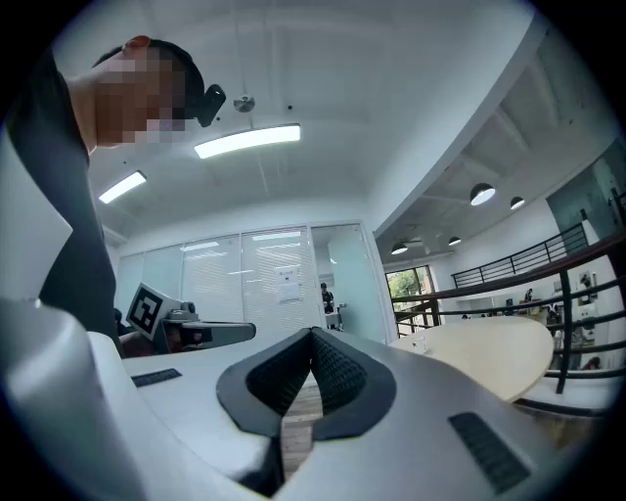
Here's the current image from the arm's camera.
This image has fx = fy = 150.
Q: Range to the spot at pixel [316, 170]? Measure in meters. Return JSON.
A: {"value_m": 2.68}
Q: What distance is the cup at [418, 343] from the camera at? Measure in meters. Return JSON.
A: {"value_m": 0.65}
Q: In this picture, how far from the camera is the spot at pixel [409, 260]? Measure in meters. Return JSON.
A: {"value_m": 5.27}
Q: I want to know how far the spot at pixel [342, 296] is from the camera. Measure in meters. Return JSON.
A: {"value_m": 2.80}
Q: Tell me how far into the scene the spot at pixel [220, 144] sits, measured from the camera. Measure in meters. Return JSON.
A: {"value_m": 1.21}
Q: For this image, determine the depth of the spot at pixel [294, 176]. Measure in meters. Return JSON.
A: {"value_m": 2.62}
